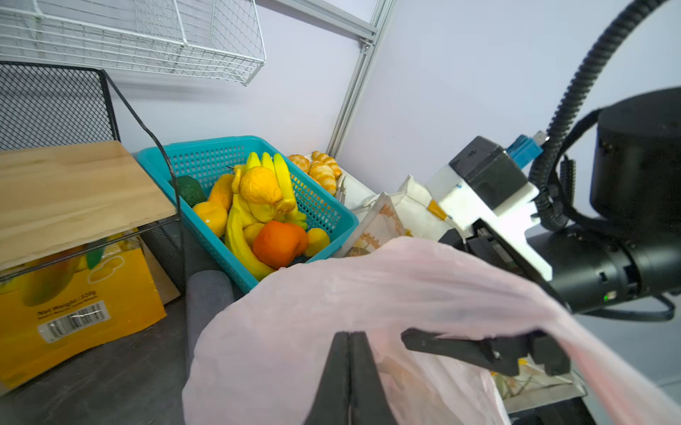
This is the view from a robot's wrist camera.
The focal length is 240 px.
Could you tell me how far to the left or right the orange round toy vegetable at (277, 239) is from the fingers, in mm? Tell me briefly.
Just about 104 mm left.
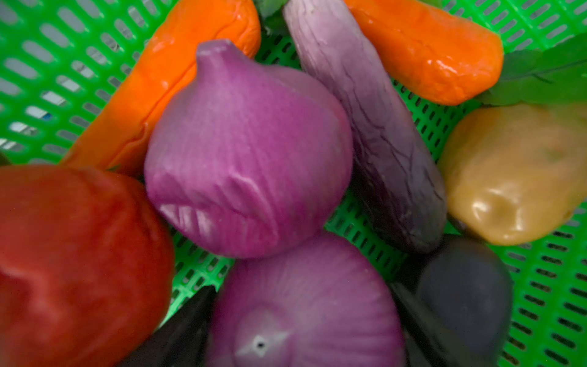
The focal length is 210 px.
Could you tell me how far to the left or right the red tomato is from the fingers, in mm? Tell me briefly.
Just about 52 mm left.
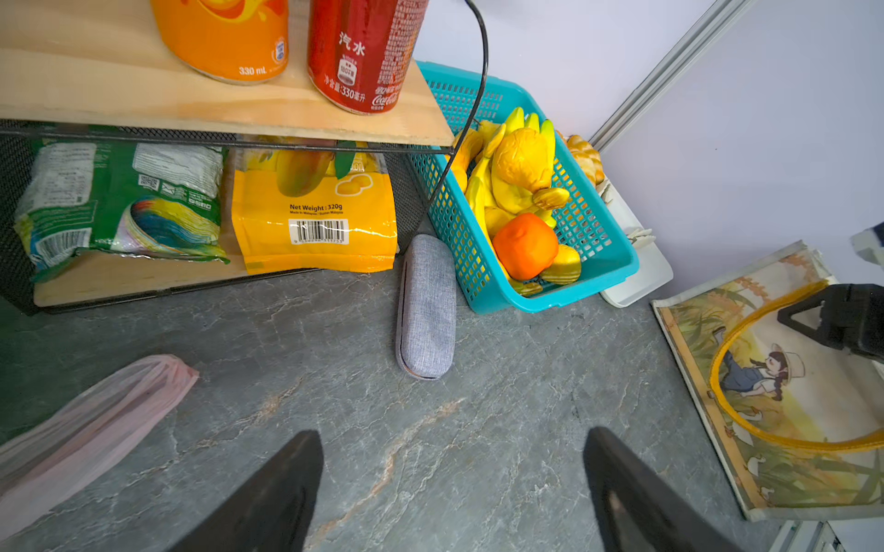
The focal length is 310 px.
Could you tell me how far to the left or right the orange can at (228, 37) is from the fingers, in mm? Tell me briefly.
Just about 113 mm left.
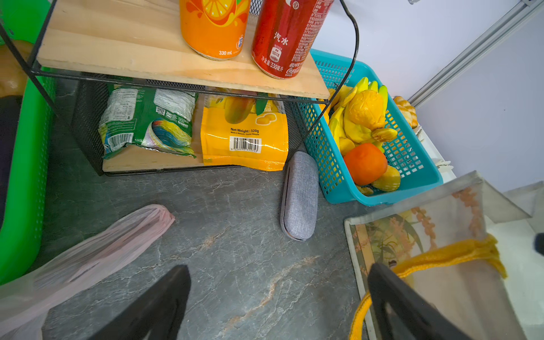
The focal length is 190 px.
Could you tell me how far to the left or right the red can at (289, 24) is from the fingers, in mm? Tell me briefly.
Just about 17 mm right.
